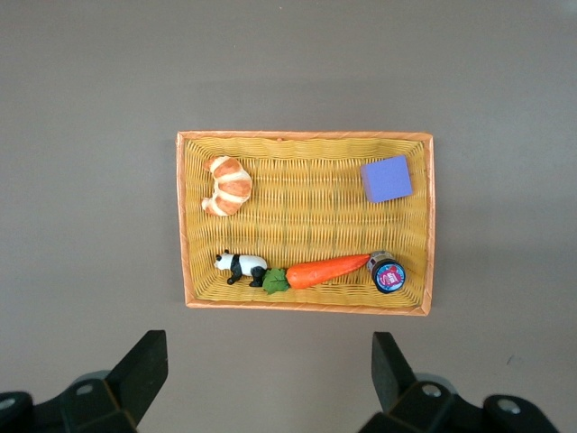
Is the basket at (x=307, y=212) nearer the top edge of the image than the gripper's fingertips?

Yes.

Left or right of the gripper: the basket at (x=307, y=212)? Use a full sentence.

The basket at (x=307, y=212) lies to the gripper's right.

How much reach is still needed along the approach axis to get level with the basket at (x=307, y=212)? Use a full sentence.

The basket at (x=307, y=212) lies ahead of the gripper tips, along the gripper axis, by 17.5 in.

